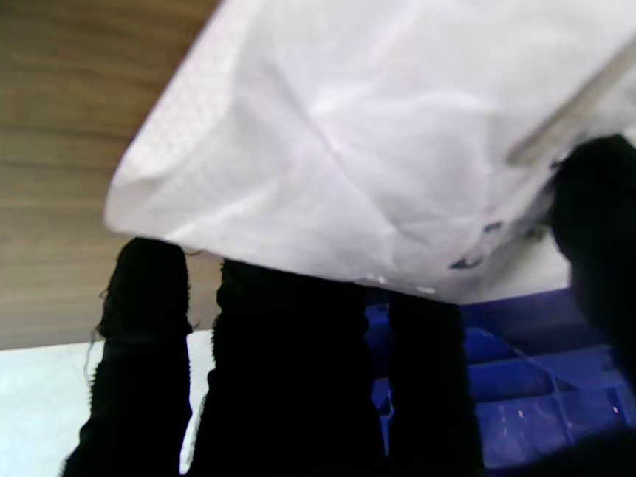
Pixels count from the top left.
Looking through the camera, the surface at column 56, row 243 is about 10 cm away.
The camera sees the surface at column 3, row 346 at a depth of 24 cm.
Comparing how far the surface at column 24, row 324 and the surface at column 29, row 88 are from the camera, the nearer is the surface at column 29, row 88.
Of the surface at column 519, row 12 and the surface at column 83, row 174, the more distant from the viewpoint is the surface at column 83, row 174.
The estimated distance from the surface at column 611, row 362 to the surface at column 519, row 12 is 18 cm.
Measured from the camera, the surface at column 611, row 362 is 18 cm away.
